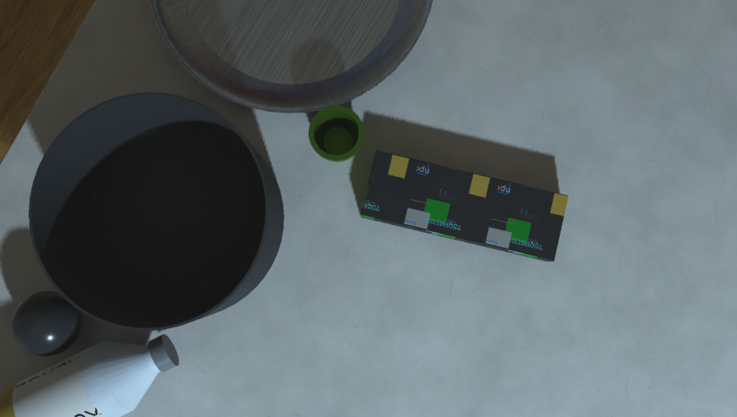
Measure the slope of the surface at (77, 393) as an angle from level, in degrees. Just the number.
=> 1
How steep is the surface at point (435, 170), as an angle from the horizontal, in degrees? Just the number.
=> 0
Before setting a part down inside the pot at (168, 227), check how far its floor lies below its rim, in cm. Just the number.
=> 11
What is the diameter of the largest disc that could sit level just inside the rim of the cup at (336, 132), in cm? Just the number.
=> 4
